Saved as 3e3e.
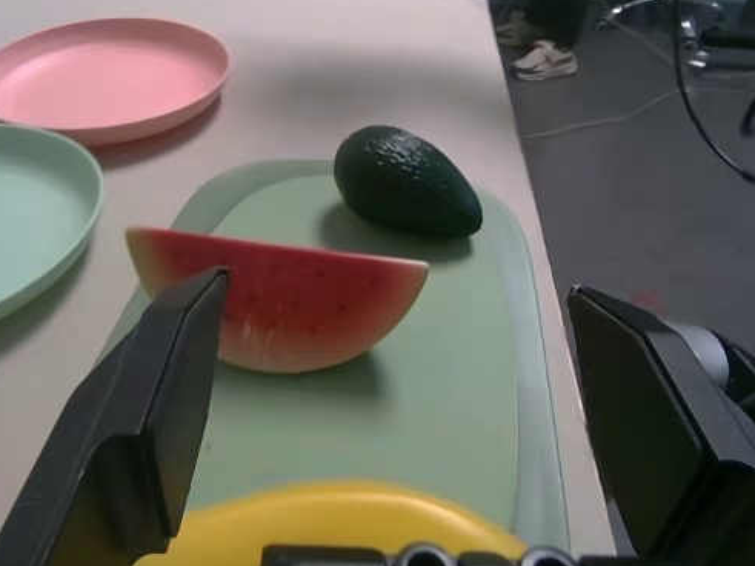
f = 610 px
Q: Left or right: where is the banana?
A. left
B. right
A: A
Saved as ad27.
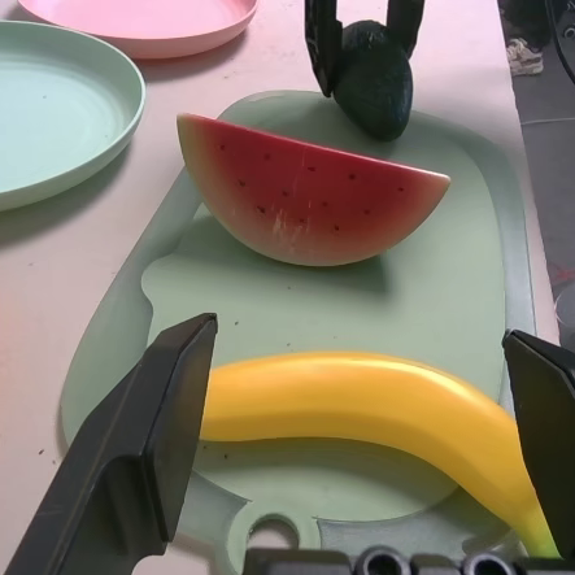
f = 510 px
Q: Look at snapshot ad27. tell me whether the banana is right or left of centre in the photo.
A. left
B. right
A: B
